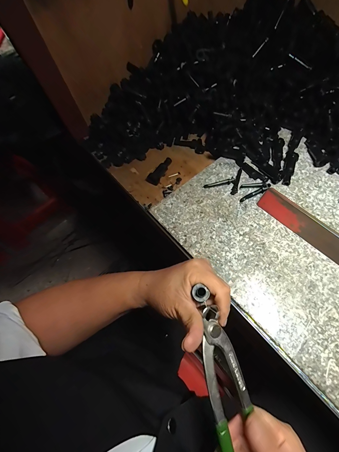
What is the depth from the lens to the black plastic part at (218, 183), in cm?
42.5
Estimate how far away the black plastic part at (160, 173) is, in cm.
46.7
